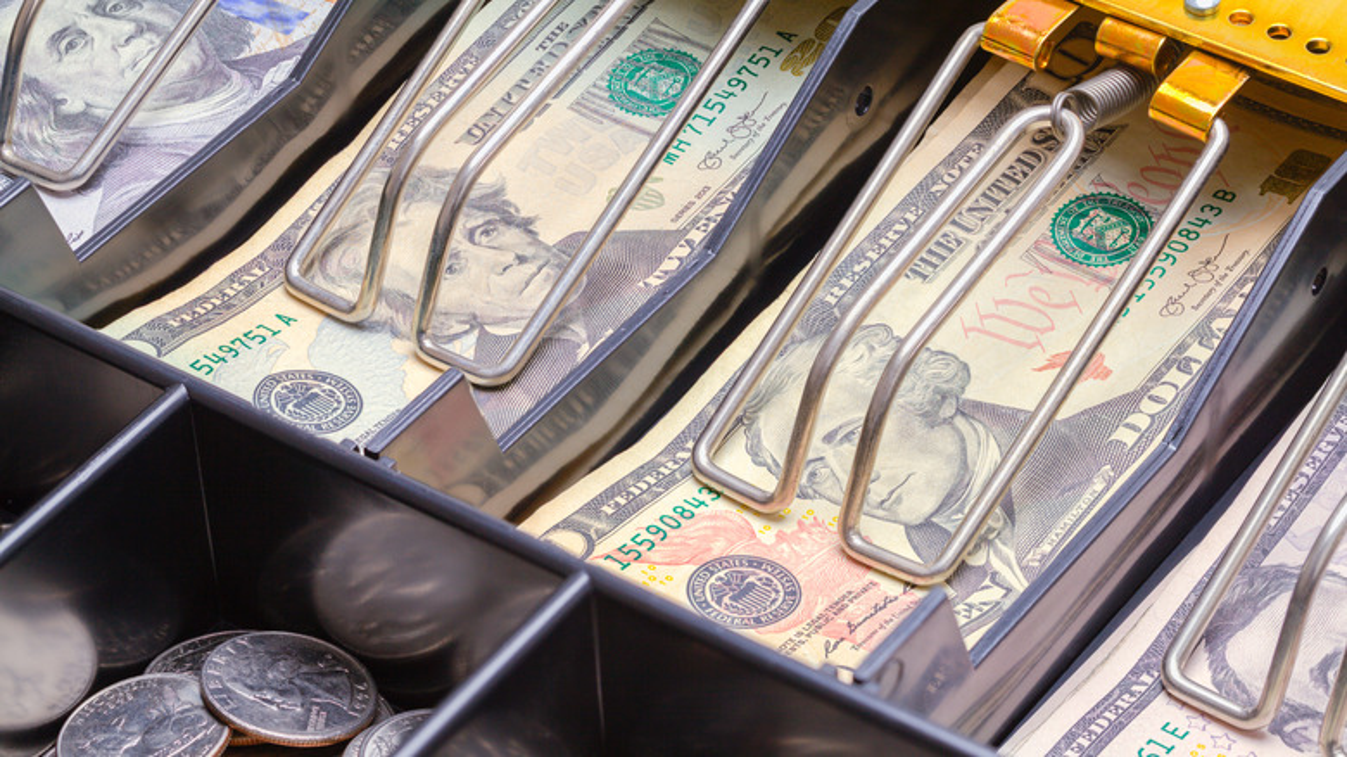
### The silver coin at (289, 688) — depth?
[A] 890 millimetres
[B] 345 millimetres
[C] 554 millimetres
B

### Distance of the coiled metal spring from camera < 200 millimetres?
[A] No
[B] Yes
A

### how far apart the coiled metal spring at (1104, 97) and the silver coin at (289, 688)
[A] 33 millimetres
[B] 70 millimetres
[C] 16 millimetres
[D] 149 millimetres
D

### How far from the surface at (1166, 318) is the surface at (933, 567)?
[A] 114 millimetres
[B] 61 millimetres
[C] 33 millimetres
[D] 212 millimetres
B

